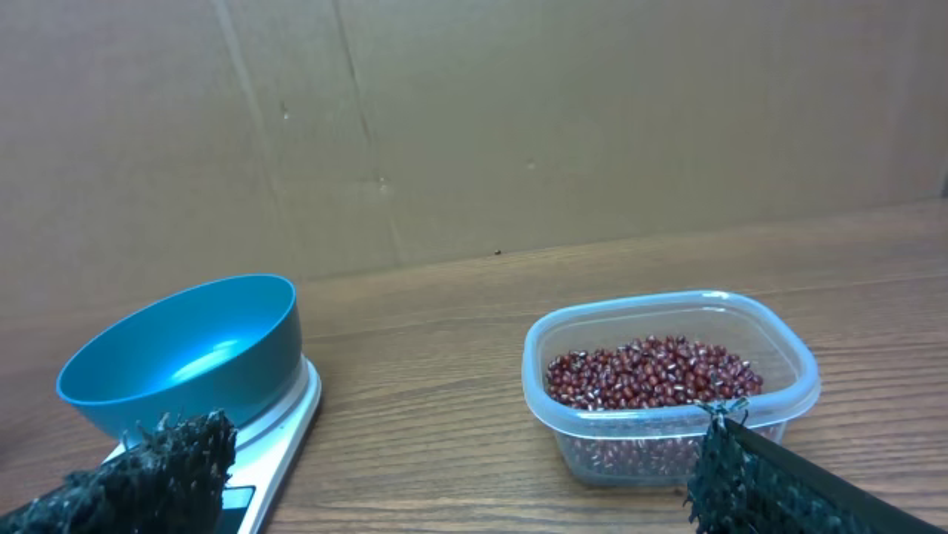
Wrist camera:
Should the hand be moved left or right to match up with the white scale at pixel x=271, y=435?
[a] left
[b] right
Answer:
a
How long is a straight line from the fingertips to the blue bowl at pixel x=196, y=356?
[a] 26.1 centimetres
[b] 41.9 centimetres
Answer:
b
How far must the jaws travel forward to reach the level of the white scale at pixel x=271, y=435?
[a] 19.9 centimetres
[b] 9.8 centimetres
Answer:
a
